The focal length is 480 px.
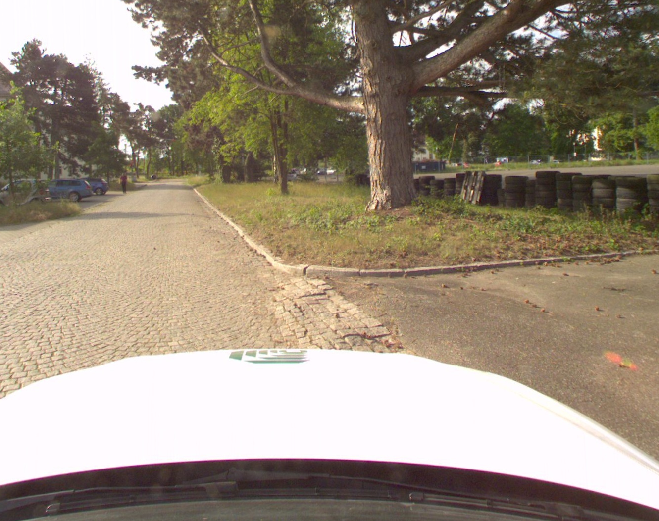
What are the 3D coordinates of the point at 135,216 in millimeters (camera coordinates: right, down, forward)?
(-7254, -1555, 16987)

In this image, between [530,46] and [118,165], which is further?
[118,165]

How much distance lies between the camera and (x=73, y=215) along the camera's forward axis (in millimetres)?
18402

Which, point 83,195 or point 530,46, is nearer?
point 530,46

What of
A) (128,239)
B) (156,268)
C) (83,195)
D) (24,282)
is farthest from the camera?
(83,195)

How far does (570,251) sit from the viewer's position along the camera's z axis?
783 cm

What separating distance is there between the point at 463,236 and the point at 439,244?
0.60 meters

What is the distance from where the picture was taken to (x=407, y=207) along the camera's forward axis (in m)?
10.2

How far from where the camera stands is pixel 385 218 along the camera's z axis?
9.71 metres

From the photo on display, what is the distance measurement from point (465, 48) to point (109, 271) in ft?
25.4

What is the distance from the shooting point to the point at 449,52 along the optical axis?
9620 mm

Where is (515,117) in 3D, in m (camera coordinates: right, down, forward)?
(5.55, -4.35, 15.02)

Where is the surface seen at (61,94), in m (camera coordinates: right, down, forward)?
(-32.83, -19.49, 52.20)

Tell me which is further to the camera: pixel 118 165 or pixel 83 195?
pixel 118 165

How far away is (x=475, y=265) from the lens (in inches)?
284

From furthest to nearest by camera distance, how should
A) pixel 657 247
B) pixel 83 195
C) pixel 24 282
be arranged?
1. pixel 83 195
2. pixel 657 247
3. pixel 24 282

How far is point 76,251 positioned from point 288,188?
15.7 meters

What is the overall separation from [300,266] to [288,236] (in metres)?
2.34

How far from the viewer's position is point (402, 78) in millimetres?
10125

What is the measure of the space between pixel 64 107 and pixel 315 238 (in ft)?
180

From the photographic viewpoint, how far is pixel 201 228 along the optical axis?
12693mm

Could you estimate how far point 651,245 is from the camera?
8.44 m

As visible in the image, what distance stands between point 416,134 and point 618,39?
1159cm
